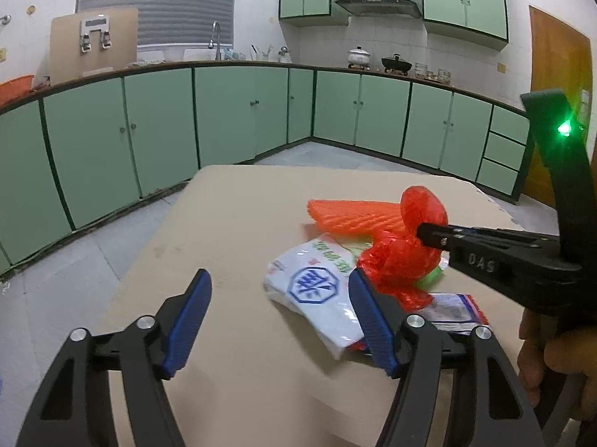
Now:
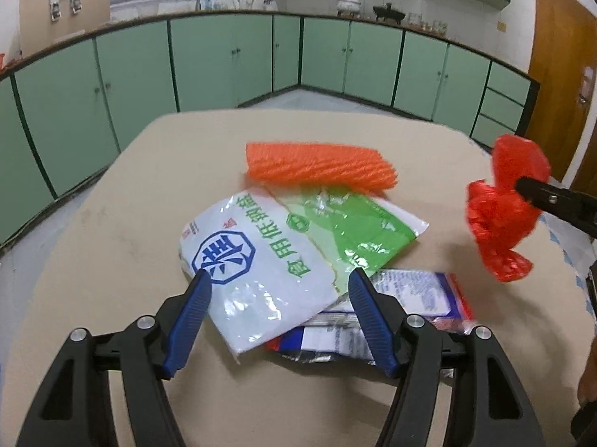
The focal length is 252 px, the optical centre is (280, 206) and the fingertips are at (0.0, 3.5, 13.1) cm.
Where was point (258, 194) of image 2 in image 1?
[328, 241]
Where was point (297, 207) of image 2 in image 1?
[357, 250]
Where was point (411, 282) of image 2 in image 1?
[442, 300]
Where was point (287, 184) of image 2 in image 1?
[349, 233]
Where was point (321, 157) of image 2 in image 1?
[373, 213]
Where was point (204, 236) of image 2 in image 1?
[292, 271]
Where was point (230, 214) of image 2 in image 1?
[311, 255]
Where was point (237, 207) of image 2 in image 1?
[315, 250]
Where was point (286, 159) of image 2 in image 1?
[347, 215]
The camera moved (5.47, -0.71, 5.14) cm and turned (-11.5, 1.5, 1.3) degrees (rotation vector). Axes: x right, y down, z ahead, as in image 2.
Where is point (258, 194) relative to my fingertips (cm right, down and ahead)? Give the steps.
In image 1: (328, 241)
Lens distortion: small
Corrected for the turn = (328, 241) rotated by (11.5, -1.5, -1.3) degrees = (321, 189)
Parallax in x = 321 - 258 = 63 px
Pixels from centre = 321 - 280 = 41 px
Depth = (focal length * move right - pixels from centre * move ahead) / parallax = (252 * 5.47 - 41 * 5.14) / 63 = (1378.44 - 210.74) / 63 = 1167.7 / 63 = 18.5 cm
Right of the camera = (x - centre x) * depth / focal length = (258 - 280) * 18.5 / 252 = -1.6 cm
Down from the camera = (y - centre y) * depth / focal length = (194 - 206) * 18.5 / 252 = -0.9 cm
Offset = (right, down, depth) - fingertips = (-1.6, -0.9, 18.5) - (0.0, 3.5, 13.1) = (-1.6, -4.4, 5.4) cm
If I closed now, would that point be between the fingertips? no
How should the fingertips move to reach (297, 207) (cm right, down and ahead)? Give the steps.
In image 1: (357, 250)
Lens distortion: too large to triangulate
Depth by eye: about 17.9 cm
Right of the camera = (x - centre x) * depth / focal length = (297 - 280) * 17.9 / 252 = 1.2 cm
Down from the camera = (y - centre y) * depth / focal length = (207 - 206) * 17.9 / 252 = 0.1 cm
Offset = (right, down, depth) - fingertips = (1.2, 0.1, 17.9) - (0.0, 3.5, 13.1) = (1.2, -3.4, 4.8) cm
If I closed now, would that point be between the fingertips? no
